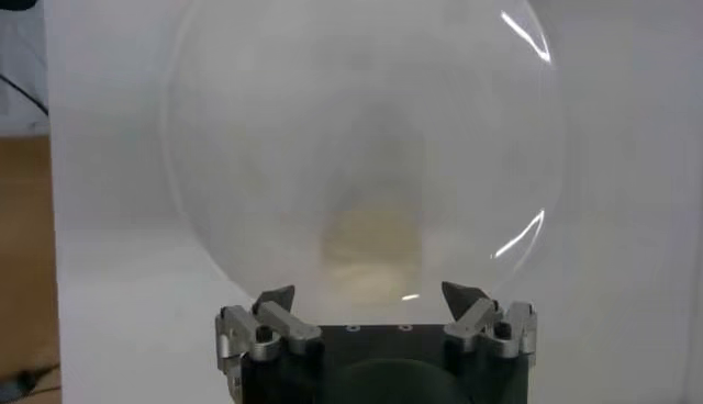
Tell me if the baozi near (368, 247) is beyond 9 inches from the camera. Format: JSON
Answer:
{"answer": true}
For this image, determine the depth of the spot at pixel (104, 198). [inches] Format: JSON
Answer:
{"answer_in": 10.2}
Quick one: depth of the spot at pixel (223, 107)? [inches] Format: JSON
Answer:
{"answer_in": 10.3}
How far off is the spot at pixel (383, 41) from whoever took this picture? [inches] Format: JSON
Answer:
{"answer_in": 11.2}
